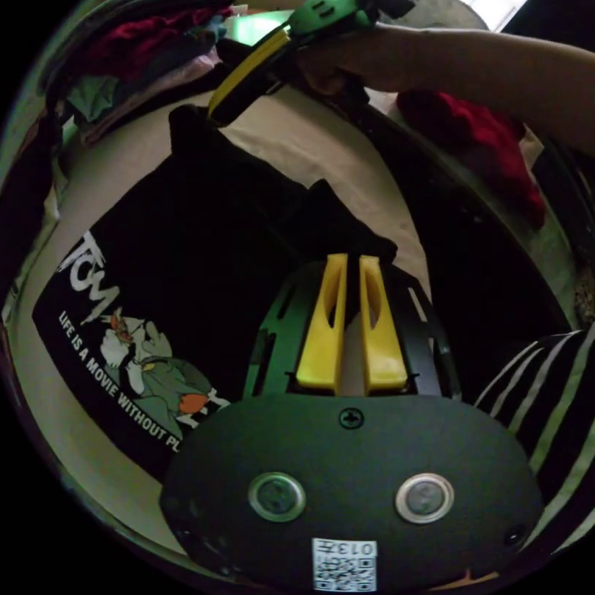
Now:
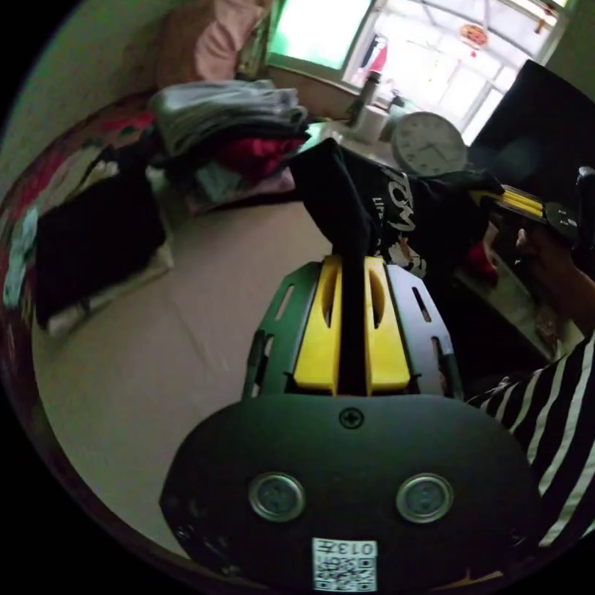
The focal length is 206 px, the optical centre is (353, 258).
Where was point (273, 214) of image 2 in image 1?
hidden
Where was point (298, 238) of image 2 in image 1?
hidden
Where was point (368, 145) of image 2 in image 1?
hidden
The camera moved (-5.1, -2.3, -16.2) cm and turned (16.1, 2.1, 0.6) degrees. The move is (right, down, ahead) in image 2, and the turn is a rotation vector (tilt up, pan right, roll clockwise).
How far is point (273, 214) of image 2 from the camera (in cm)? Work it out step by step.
Match in image 1: hidden, so can't triangulate
Estimated depth ≈ 55.6 cm
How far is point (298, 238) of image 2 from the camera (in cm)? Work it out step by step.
Match in image 1: hidden, so can't triangulate
Estimated depth ≈ 54.3 cm
